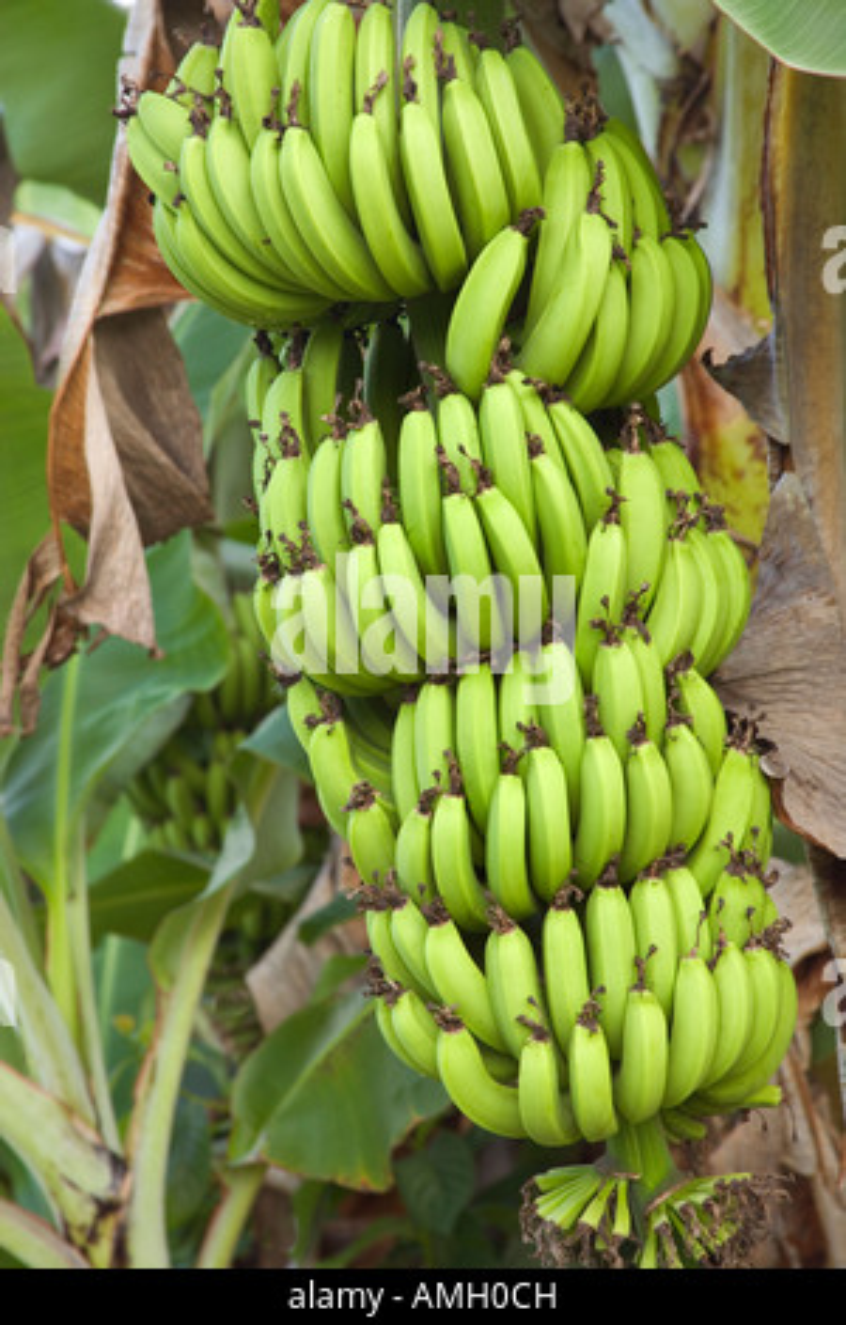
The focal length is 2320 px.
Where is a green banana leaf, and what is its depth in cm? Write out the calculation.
Location: (328, 1098)
Opposite edges: (232, 1106), (441, 1086)
Span in pixels = √((441 − 232)² + (1106 − 1086)²) = 210 px
Actual span ≈ 23.1 cm
Distance = focal length × actual span ÷ span in pixels = 2320 × 23.1 ÷ 210 = 255.2 cm
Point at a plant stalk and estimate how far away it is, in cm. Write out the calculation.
Location: (167, 1086)
Opposite edges: (131, 1267), (204, 897)
Span in pixels = √((204 − 131)² + (1267 − 897)²) = 377 px
Actual span ≈ 42.4 cm
Distance = focal length × actual span ÷ span in pixels = 2320 × 42.4 ÷ 377 = 260.9 cm
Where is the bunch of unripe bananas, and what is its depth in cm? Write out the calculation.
Location: (207, 748)
Opposite edges: (164, 847), (249, 596)
Span in pixels = √((249 − 164)² + (847 − 596)²) = 265 px
Actual span ≈ 35.4 cm
Distance = focal length × actual span ÷ span in pixels = 2320 × 35.4 ÷ 265 = 309.9 cm
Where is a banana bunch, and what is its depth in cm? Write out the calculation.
Location: (480, 534)
Opposite edges: (255, 455), (745, 618)
Span in pixels = √((745 − 255)² + (618 − 455)²) = 516 px
Actual span ≈ 40.9 cm
Distance = focal length × actual span ÷ span in pixels = 2320 × 40.9 ÷ 516 = 183.9 cm
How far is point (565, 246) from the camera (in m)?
1.849
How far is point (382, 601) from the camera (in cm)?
180.9
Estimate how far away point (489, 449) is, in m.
1.824
